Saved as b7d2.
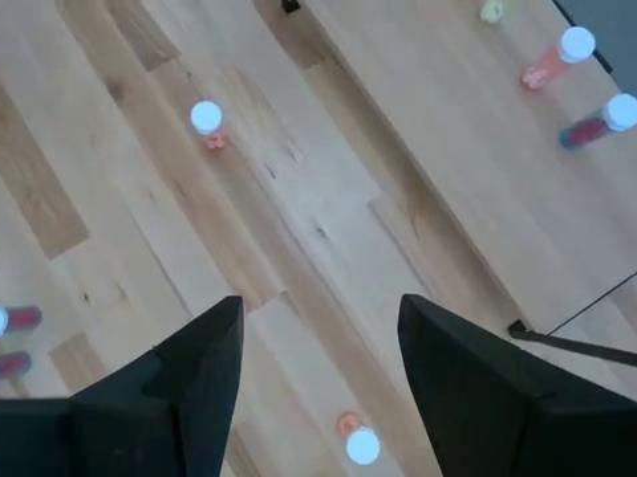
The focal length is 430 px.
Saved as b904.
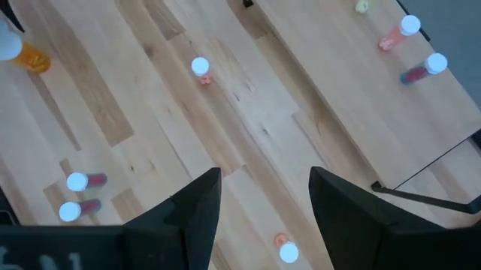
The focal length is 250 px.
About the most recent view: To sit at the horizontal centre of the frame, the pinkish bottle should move left.
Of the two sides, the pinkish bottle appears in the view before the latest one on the right.
